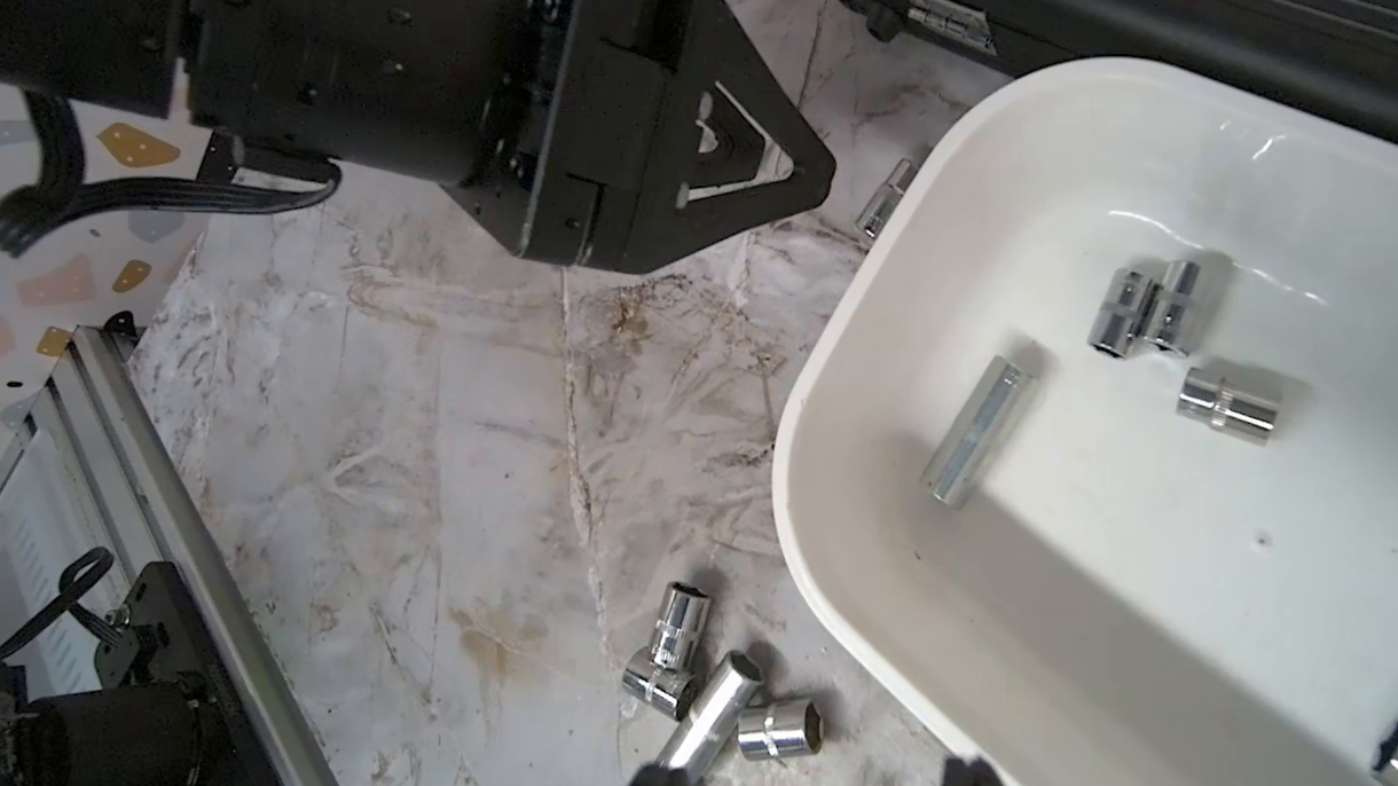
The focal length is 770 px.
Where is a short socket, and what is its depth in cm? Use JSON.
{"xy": [783, 731], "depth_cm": 25.9}
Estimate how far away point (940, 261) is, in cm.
24.0
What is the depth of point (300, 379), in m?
0.43
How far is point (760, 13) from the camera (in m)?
0.34
